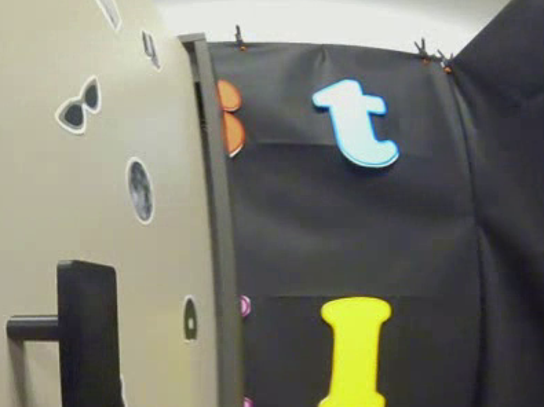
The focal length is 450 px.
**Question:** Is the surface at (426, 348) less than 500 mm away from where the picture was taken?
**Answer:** No.

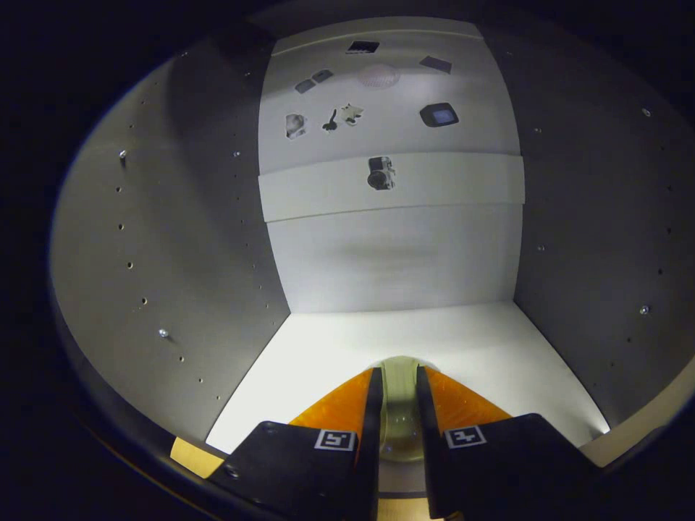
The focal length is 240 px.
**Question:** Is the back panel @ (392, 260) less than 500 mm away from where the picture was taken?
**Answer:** Yes.

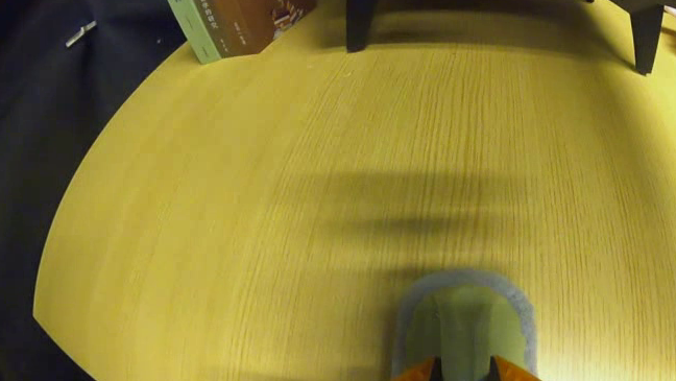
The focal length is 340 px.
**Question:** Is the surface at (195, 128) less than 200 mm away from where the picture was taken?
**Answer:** No.

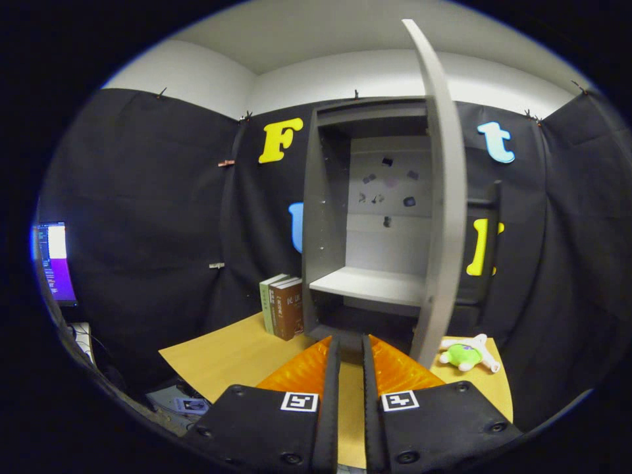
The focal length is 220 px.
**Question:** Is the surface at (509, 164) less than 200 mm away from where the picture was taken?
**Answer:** No.

